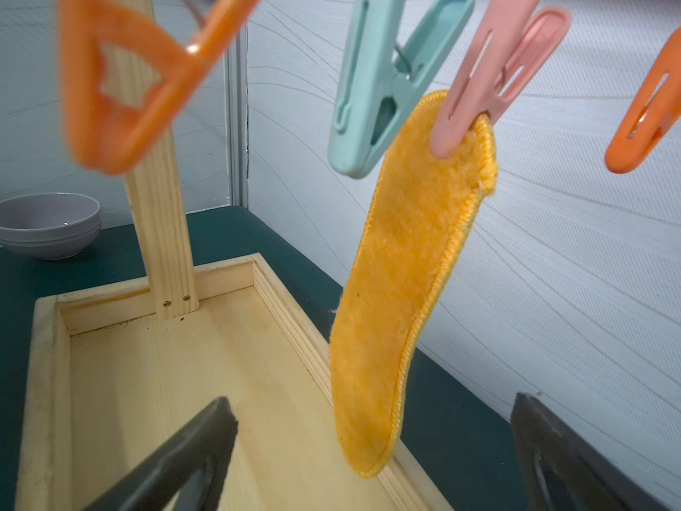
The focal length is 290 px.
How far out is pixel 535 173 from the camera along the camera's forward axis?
276mm

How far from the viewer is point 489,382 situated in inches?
14.65

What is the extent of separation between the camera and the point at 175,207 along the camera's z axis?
35.1cm

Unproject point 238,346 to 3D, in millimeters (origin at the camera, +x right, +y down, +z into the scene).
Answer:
(-128, 109, 387)

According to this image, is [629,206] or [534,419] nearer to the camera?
[534,419]

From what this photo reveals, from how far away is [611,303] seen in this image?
261mm

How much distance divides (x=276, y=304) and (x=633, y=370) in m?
0.418

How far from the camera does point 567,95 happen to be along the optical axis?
0.245m

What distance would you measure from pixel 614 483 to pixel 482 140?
0.099m

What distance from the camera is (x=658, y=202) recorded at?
221 millimetres

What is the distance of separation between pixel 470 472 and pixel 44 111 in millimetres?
745

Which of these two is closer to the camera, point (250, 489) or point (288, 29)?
point (250, 489)

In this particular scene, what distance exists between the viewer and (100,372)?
33.6 centimetres

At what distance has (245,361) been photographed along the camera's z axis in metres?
0.372

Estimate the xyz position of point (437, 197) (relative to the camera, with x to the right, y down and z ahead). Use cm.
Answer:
(4.5, -2.5, 12.6)

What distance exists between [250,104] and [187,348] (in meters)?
0.480

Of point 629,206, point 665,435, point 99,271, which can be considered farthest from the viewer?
point 99,271
